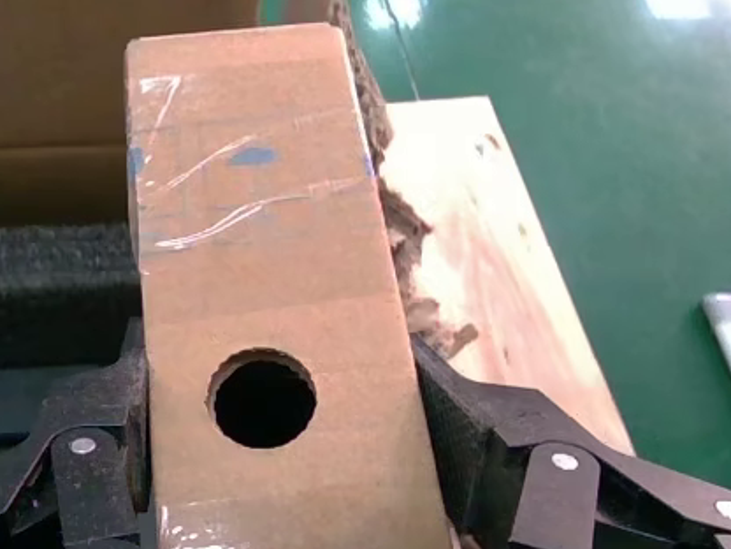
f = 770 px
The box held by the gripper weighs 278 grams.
Query: Range to point <48, 247>?
Result: 17.7 inches
Query: Which is further off, point <108, 405> or the small oblong brown cardboard box at pixel <273, 349>?
Result: The small oblong brown cardboard box at pixel <273, 349>
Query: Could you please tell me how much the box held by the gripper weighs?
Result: The box held by the gripper weighs 278 grams.
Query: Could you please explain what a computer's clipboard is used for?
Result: It temporarily holds copied or cut data so that it can be pasted elsewhere.
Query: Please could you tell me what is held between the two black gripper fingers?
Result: A brown cardboard box
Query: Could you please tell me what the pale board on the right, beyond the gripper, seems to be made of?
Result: It seems to be made of wood.
Query: So how far away from us is point <173, 467> in this picture?
Result: 5.1 inches
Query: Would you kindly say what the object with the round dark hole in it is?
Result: A cardboard box
